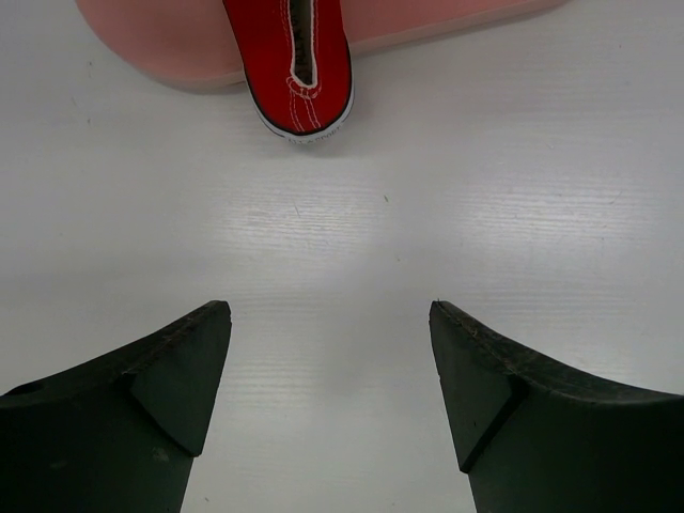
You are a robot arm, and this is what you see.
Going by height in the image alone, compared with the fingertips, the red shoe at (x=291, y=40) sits higher.
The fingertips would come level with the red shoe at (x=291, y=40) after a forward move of 15 cm.
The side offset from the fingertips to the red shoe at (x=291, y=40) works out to 2 cm to the left.
